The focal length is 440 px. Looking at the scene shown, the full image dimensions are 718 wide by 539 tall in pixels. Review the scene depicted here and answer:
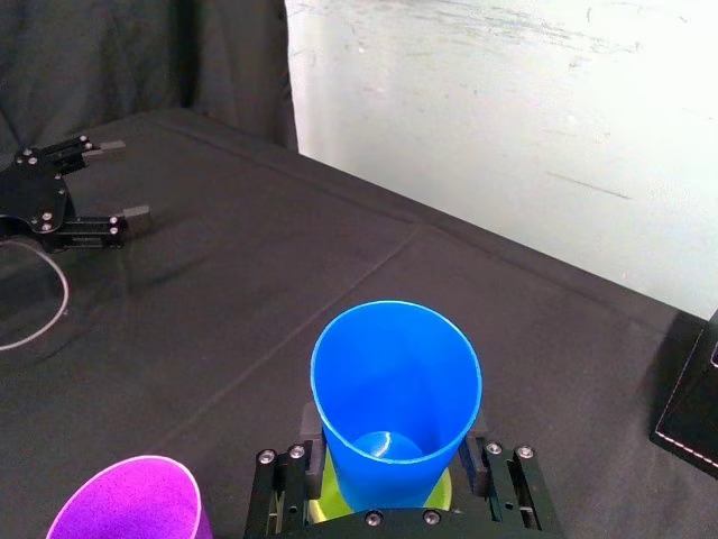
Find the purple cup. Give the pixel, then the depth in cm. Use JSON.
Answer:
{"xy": [129, 503], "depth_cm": 22.2}

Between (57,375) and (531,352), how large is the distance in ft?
1.26

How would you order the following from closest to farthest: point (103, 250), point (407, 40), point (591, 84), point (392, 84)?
1. point (103, 250)
2. point (591, 84)
3. point (407, 40)
4. point (392, 84)

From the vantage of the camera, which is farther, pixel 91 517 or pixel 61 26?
pixel 61 26

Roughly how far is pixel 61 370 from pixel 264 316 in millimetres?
166

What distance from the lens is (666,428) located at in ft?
0.94

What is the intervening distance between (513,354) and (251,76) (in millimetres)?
722

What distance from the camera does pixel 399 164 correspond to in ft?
2.91

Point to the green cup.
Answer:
(445,494)

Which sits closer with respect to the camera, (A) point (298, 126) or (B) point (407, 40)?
(B) point (407, 40)

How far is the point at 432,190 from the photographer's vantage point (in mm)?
863

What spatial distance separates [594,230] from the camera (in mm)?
680

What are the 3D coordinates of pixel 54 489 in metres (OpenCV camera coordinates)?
(-0.200, 0.138, 0.284)

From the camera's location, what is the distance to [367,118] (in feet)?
2.90

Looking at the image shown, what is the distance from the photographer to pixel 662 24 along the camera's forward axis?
1.656 feet

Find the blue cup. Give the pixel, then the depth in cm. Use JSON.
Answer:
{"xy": [395, 383], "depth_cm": 18.5}

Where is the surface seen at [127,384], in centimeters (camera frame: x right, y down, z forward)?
(-18.5, 8.4, 34.3)

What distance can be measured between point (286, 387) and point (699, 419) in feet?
0.90

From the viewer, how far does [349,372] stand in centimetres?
17.9

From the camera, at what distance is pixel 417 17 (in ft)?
2.31
